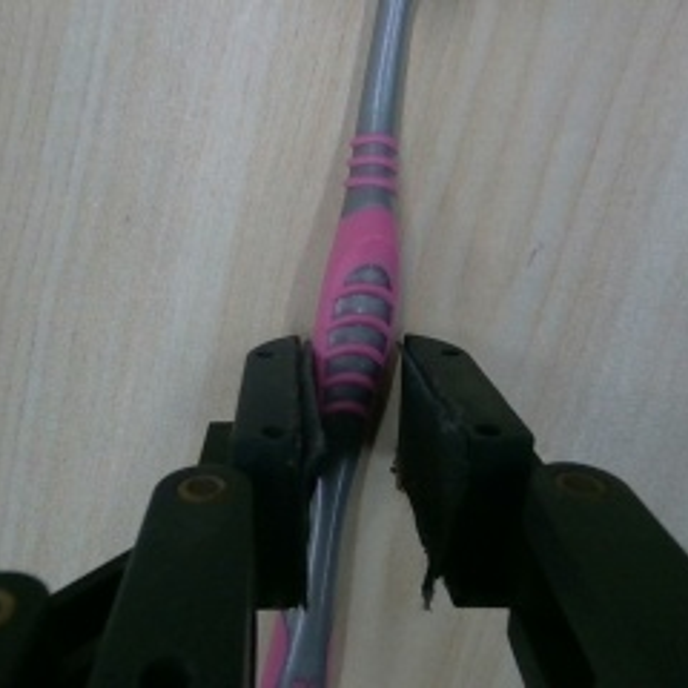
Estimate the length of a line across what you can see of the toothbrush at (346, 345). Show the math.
Physical size ≈ 1.1 cm
Opposite edges: (314, 340), (390, 352)
Size in the image = √((390 − 314)² + (352 − 340)²) = 77 px
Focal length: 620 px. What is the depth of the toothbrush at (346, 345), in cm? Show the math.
Distance from the camera = focal length × physical size ÷ size in the image = 620 × 1.1 ÷ 77 = 8.9 cm
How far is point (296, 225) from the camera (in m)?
0.11
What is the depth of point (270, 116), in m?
0.11
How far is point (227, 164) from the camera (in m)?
0.11
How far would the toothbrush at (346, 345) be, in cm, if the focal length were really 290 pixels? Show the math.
Distance from the camera = focal length × physical size ÷ size in the image = 290 × 1.1 ÷ 77 = 4.1 cm
